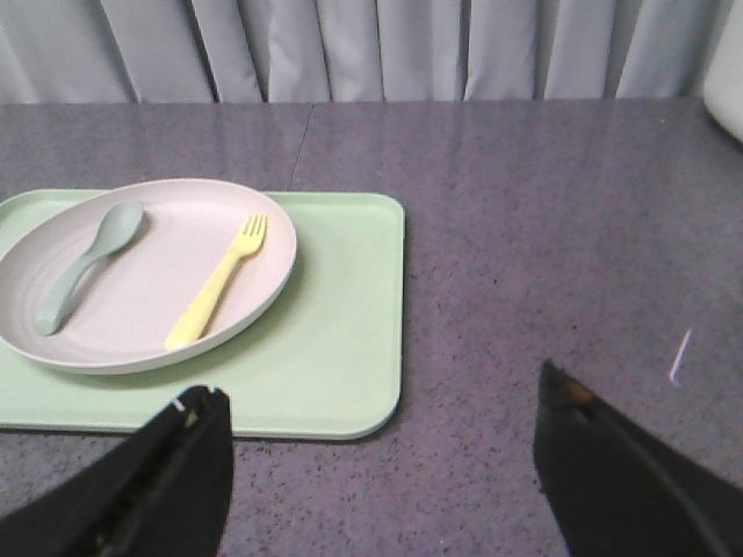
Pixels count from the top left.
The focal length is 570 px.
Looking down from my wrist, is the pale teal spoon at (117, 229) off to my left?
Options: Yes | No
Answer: Yes
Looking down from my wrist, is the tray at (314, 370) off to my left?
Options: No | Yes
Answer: Yes
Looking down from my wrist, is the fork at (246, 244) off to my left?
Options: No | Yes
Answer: Yes
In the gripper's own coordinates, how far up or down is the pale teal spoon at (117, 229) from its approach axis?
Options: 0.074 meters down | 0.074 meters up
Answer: 0.074 meters down
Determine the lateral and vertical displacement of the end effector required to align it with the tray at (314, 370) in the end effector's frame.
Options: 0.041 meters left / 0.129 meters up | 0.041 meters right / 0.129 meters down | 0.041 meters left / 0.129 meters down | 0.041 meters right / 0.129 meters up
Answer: 0.041 meters left / 0.129 meters down
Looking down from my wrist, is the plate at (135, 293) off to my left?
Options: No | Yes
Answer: Yes
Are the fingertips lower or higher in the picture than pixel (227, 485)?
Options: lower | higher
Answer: higher
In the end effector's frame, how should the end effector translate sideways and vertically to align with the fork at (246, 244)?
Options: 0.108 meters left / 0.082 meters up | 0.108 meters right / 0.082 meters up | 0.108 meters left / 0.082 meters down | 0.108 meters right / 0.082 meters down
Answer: 0.108 meters left / 0.082 meters down
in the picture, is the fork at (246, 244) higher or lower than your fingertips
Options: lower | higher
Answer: higher
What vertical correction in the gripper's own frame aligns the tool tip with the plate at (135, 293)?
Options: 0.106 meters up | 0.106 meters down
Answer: 0.106 meters down
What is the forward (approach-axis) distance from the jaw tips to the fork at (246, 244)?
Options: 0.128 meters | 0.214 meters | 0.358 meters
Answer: 0.358 meters
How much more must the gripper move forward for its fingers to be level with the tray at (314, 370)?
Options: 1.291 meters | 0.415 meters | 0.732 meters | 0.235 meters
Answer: 0.235 meters
